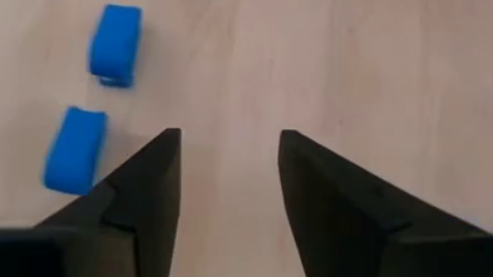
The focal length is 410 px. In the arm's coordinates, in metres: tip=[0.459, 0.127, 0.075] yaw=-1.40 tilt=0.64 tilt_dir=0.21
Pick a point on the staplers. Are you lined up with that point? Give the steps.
Staplers: at (75, 149)
Spot straight below the gripper: (223, 169)
Error right in the picture ≈ -0.065 m
Error up in the picture ≈ 0.006 m
Picture right, in the arm's axes = (cos(yaw), sin(yaw)) = (cos(-1.40), sin(-1.40)) = (0.170, -0.985)
Picture up, in the arm's axes = (-sin(yaw), cos(yaw)) = (0.985, 0.170)
Move = error right · picture right + error up · picture up = -0.065 · (0.170, -0.985) + 0.006 · (0.985, 0.170) = (-0.005, 0.065) m
New position = tip + move = (0.459, 0.127) + (-0.005, 0.065) = (0.454, 0.192) m
Length of the move = √((-0.005)² + 0.065²) = 0.065 m
Lined up (within 0.02 m)? 0.065 ≥ 0.02, so no
